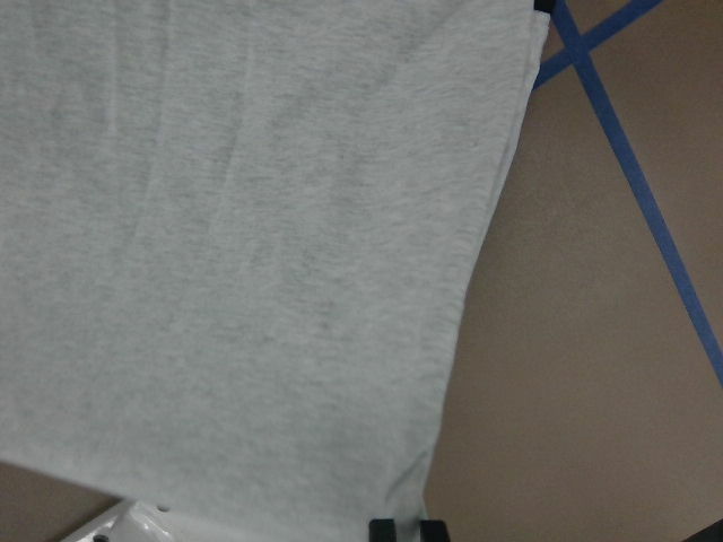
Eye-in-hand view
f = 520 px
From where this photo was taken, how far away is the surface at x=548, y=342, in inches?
Close to 13.6 in.
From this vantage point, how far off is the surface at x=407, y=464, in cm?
It's 21.0 cm away.
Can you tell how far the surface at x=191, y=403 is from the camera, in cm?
I'd say 26.2 cm.
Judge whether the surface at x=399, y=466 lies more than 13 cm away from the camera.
Yes
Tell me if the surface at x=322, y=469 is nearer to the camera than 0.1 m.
No
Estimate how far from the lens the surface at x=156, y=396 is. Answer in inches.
10.5 in from the camera.
